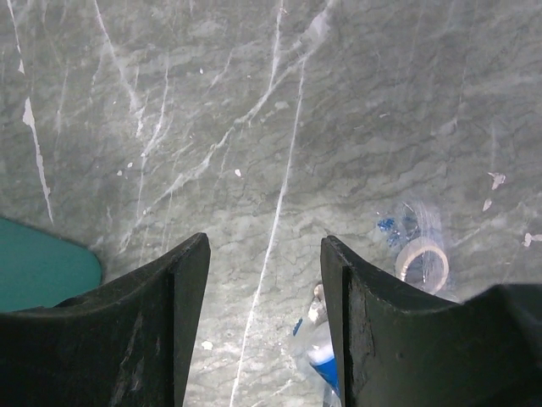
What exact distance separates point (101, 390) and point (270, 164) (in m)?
0.177

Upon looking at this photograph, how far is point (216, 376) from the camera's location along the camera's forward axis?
24.9 cm

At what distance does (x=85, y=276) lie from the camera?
0.786 ft

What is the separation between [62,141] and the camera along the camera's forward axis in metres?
0.257

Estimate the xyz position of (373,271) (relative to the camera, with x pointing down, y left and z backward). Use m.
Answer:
(0.021, -0.028, -0.098)

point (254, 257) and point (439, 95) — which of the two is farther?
point (254, 257)

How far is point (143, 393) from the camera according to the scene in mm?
80

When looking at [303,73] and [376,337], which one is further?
[303,73]

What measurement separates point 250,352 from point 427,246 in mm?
145

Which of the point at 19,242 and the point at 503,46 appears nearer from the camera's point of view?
the point at 503,46

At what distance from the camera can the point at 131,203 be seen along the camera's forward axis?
0.250 m

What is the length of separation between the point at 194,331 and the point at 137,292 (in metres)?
0.052

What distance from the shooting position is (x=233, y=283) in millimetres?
240

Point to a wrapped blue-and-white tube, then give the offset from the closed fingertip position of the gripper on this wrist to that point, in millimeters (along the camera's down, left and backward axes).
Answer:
(326, 360), offset (78, -32, -47)

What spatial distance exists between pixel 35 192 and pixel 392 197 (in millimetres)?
274

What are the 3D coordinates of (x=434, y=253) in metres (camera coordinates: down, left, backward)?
(0.030, -0.092, -0.193)

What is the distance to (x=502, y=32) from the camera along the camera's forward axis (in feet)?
0.639

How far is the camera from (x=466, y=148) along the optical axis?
204 millimetres
